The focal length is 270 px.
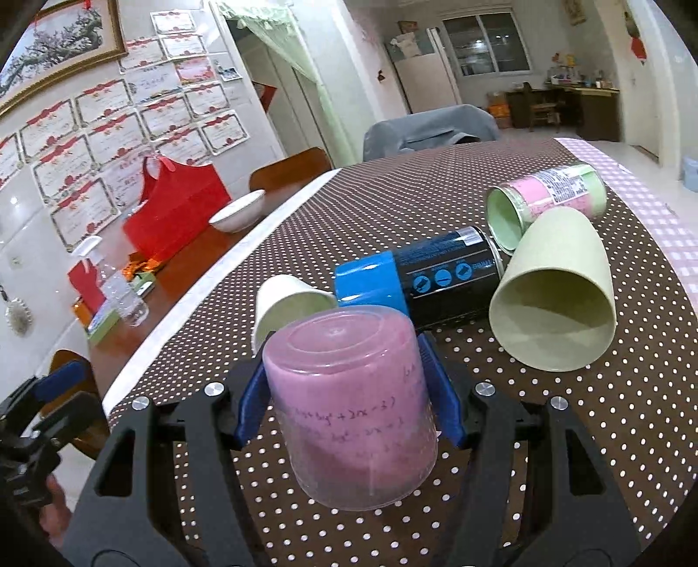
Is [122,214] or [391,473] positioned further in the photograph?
[122,214]

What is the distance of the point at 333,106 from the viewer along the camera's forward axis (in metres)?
2.014

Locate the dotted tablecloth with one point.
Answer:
(611, 436)

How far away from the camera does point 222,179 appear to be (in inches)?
45.54

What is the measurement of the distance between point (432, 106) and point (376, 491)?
3885 mm

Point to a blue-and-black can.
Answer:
(419, 279)

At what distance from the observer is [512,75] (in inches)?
117.05

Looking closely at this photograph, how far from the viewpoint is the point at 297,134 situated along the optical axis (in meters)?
2.172

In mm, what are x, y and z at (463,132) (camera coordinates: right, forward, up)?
(370, 723, 441)

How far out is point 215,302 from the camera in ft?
1.211

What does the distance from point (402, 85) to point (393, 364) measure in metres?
3.892

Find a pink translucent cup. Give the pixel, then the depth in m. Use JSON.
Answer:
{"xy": [351, 406], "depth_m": 0.076}

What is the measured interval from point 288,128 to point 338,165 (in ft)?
1.913

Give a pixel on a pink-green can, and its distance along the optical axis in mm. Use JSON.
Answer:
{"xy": [550, 196], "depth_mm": 165}

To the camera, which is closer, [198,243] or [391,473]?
[391,473]

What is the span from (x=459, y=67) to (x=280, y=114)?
11.305 feet

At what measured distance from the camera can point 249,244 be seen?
0.525 meters

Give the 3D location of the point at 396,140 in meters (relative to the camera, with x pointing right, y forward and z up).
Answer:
(0.165, 0.831, 0.440)

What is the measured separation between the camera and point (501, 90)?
10.624 ft

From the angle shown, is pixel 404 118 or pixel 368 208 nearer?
pixel 368 208

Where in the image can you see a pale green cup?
[554,301]

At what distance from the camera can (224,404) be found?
69 millimetres
